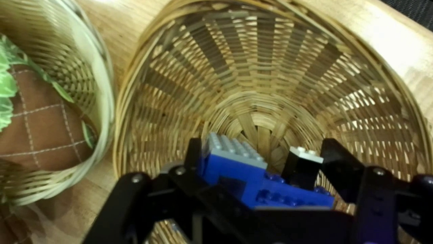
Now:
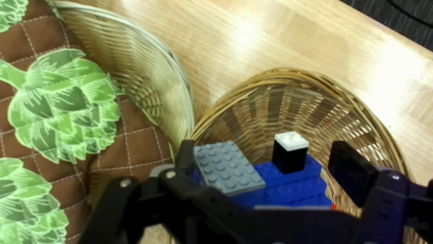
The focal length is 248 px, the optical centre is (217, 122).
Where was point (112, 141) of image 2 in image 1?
[9, 121]
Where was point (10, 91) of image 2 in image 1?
out of view
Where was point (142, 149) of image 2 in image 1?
[47, 131]
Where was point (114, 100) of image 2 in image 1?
[7, 71]
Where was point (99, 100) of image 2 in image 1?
out of view
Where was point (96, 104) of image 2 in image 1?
out of view
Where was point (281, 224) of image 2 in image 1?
on the gripper
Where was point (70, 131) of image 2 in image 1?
out of view
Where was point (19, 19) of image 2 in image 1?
out of view
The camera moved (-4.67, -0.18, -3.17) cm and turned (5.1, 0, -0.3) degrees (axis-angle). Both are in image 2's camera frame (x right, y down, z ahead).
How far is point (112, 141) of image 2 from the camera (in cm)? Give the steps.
In image 1: (9, 121)
Lens distortion: small
With the camera's turn undone = (9, 121) rotated by (-5.1, 0, 0.3) degrees = (8, 142)
Parallax in x = 8 - 112 = -104 px
Pixels from centre = 8 - 217 = -209 px
Depth = (focal length * move right - pixels from centre * move ahead) / parallax = (248 * (-4.67) - (-209) * (-3.17)) / (-104) = (-1158.16 - 662.53) / (-104) = -1820.69 / (-104) = 17.5 cm
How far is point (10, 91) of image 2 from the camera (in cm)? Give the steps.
In image 1: out of view, so can't triangulate
Estimated depth ≈ 16.9 cm
